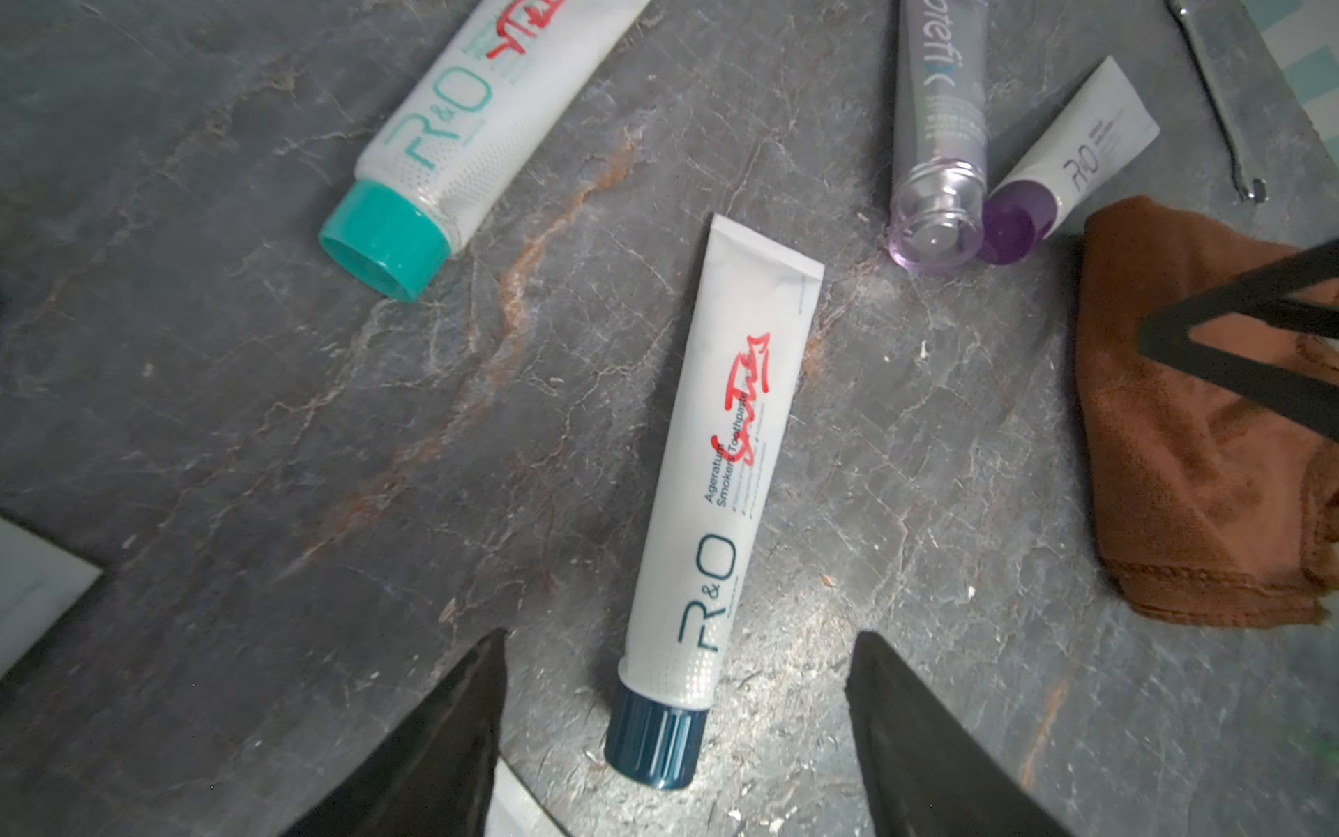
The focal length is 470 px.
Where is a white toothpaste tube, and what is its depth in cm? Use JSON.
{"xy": [1104, 129], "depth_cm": 24.4}
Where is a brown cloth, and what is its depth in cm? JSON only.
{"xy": [1215, 480], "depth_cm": 19.8}
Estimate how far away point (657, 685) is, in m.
0.126
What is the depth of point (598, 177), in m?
0.173
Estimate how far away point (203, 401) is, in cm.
13.3
